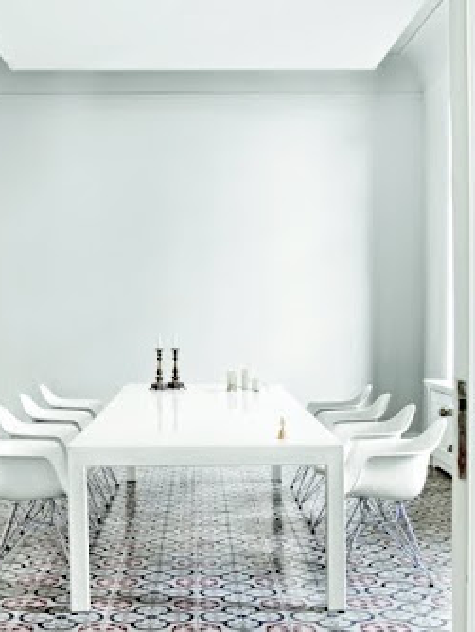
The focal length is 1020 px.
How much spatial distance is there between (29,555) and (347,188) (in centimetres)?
587

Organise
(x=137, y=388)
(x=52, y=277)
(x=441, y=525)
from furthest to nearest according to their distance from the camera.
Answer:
1. (x=52, y=277)
2. (x=137, y=388)
3. (x=441, y=525)

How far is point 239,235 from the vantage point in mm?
10612

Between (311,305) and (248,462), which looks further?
(311,305)

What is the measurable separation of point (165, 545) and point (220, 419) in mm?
867

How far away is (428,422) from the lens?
33.8 feet

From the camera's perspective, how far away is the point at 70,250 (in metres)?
10.6

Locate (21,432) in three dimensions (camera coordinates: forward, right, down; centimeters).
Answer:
(664, -141, 76)

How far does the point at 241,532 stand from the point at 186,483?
2001 mm

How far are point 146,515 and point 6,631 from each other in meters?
2.67

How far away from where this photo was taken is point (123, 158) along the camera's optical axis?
415 inches

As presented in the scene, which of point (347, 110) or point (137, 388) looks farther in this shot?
point (347, 110)

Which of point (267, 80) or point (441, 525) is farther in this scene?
point (267, 80)

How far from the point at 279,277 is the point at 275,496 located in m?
3.32

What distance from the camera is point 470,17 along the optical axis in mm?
2594

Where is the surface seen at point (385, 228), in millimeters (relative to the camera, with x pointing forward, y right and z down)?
(10672, 1530, -912)

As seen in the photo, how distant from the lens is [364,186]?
10.7 metres

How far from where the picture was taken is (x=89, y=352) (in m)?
10.6

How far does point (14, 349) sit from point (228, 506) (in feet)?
12.4

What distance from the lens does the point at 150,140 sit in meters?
10.6

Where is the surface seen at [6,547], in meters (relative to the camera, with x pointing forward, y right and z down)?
(6.24, -1.42, 1.43)

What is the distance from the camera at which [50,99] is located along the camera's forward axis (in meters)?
10.5

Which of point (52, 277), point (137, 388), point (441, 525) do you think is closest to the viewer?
point (441, 525)
